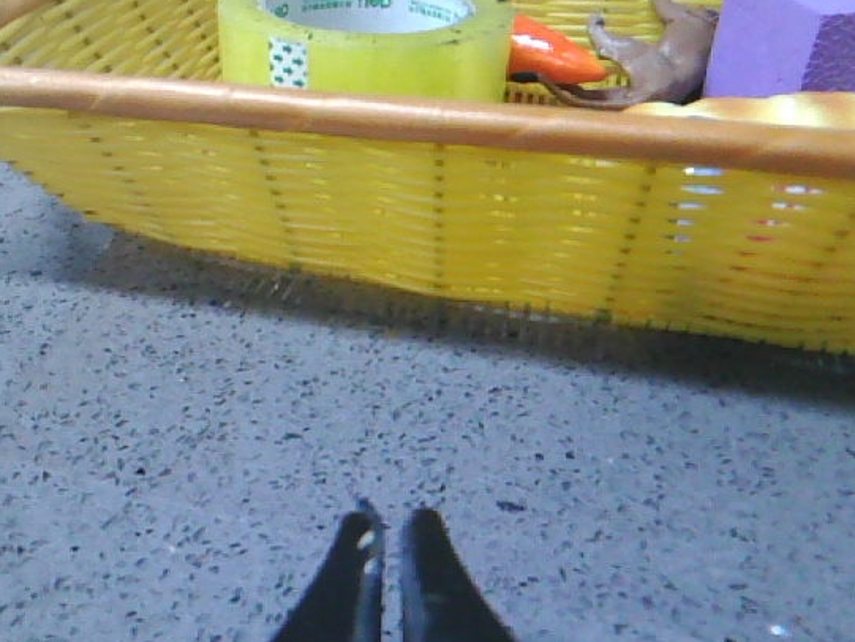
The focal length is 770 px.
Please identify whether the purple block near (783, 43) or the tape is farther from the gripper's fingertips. the purple block
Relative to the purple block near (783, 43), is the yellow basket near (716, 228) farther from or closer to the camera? closer
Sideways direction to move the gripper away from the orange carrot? left
